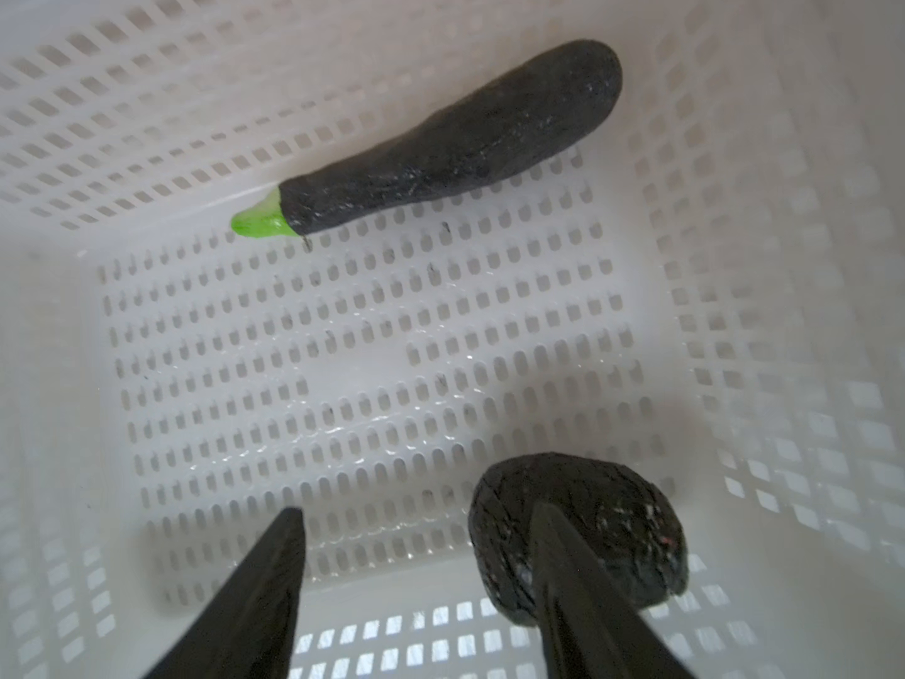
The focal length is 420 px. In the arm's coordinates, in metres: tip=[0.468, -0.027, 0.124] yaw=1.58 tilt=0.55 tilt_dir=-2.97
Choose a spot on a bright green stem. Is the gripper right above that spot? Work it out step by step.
Bright green stem: pixel (265, 219)
Where the gripper would land: (435, 421)
Offset right in the picture ≈ -0.071 m
Offset up in the picture ≈ 0.086 m
Picture right, in the arm's axes = (cos(yaw), sin(yaw)) = (cos(1.58), sin(1.58)) = (-0.009, 1.000)
Picture up, in the arm's axes = (-sin(yaw), cos(yaw)) = (-1.000, -0.009)
Move = offset right × picture right + offset up × picture up = -0.071 × (-0.009, 1.000) + 0.086 × (-1.000, -0.009) = (-0.085, -0.072) m
New position = tip + move = (0.468, -0.027) + (-0.085, -0.072) = (0.383, -0.099) m
Distance to move = √((-0.085)² + (-0.072)²) = 0.111 m
Lined up (within 0.02 m)? 0.111 ≥ 0.02, so no
